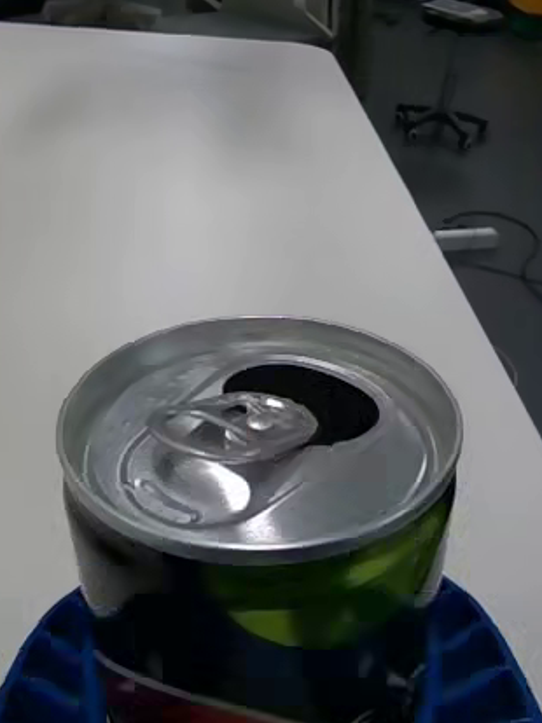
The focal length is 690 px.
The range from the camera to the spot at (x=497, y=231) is 90.1 inches.
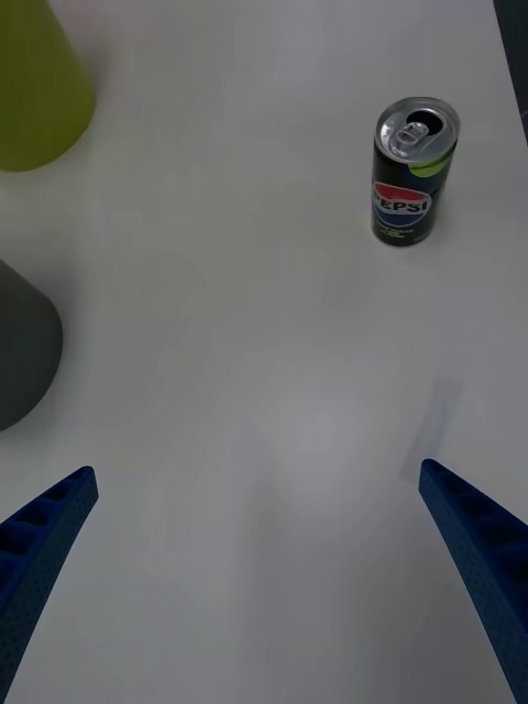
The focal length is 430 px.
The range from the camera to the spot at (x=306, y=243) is 14.9 inches.
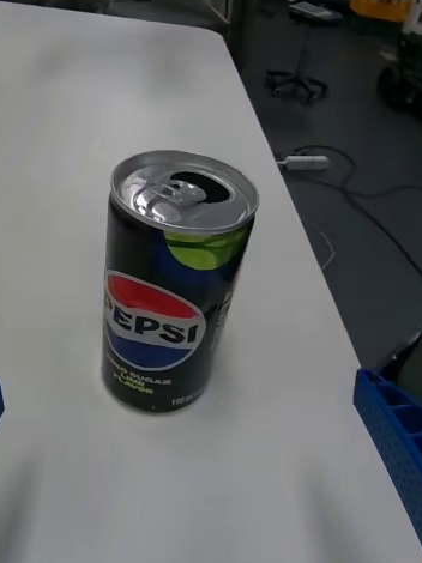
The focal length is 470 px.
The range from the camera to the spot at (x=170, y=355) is 7.3 inches.
